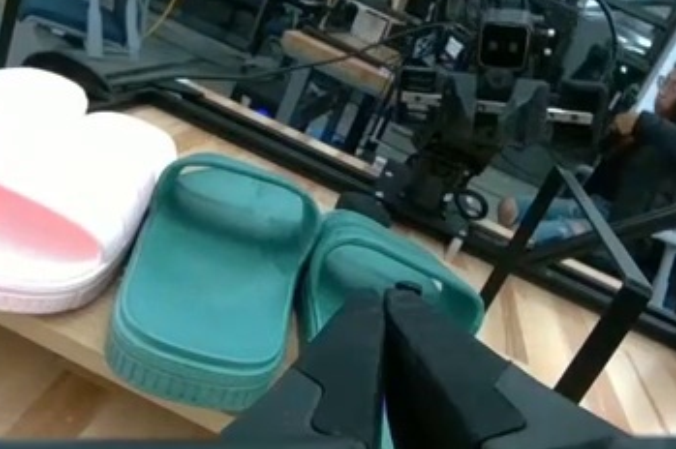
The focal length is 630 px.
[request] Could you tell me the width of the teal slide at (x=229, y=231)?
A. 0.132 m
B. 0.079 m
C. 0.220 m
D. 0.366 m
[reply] B. 0.079 m
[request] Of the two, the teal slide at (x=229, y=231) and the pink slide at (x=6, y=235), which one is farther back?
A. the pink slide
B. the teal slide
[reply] B. the teal slide
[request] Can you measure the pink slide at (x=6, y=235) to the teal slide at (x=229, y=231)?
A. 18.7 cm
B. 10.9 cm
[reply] B. 10.9 cm
